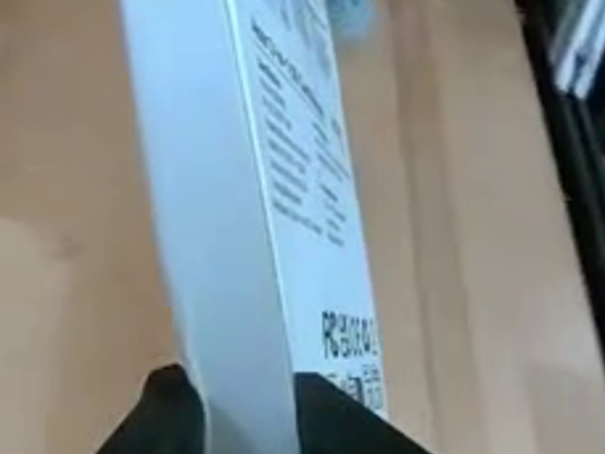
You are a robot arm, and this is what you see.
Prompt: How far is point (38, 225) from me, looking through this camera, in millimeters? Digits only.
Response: 291

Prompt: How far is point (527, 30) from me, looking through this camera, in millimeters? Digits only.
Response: 550

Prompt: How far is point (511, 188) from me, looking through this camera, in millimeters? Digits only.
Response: 441

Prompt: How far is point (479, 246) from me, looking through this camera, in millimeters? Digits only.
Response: 403

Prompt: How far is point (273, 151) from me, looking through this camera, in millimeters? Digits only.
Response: 107

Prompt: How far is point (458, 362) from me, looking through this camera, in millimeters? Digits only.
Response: 355

